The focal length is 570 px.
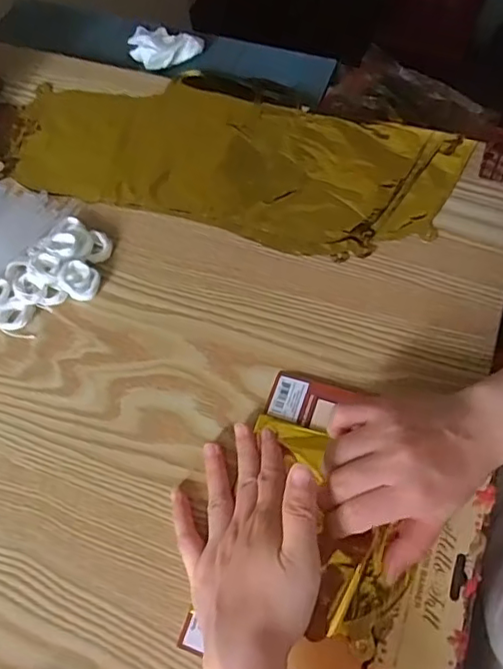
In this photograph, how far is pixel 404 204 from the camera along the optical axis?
493mm

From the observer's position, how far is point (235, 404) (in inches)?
16.63

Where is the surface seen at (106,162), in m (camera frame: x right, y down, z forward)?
(-0.142, -0.169, 0.554)

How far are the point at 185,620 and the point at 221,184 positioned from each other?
35.3 cm

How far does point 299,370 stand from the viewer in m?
0.431

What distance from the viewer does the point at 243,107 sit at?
1.866 feet

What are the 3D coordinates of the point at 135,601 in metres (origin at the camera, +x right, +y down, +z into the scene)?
(-0.075, 0.172, 0.369)

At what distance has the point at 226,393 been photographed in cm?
42.8

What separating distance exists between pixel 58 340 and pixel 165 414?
0.112 m

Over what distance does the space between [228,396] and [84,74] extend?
1.312 feet

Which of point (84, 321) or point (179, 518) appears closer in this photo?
point (179, 518)

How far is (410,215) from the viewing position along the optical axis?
19.18 inches

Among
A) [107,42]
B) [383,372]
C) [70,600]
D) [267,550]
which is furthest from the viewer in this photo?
[107,42]

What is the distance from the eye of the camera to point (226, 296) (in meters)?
0.466

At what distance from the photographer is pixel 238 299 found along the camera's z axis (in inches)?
18.25

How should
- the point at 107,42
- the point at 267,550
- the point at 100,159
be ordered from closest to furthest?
the point at 267,550 < the point at 100,159 < the point at 107,42

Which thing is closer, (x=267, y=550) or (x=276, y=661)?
(x=276, y=661)

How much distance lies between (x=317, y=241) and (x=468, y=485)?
233 mm

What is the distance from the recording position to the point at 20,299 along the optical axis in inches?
18.41

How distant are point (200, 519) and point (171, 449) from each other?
0.054m

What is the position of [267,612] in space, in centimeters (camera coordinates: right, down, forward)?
(0.8, 14.5, 29.9)

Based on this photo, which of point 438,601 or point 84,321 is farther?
point 84,321

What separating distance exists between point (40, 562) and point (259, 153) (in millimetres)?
383
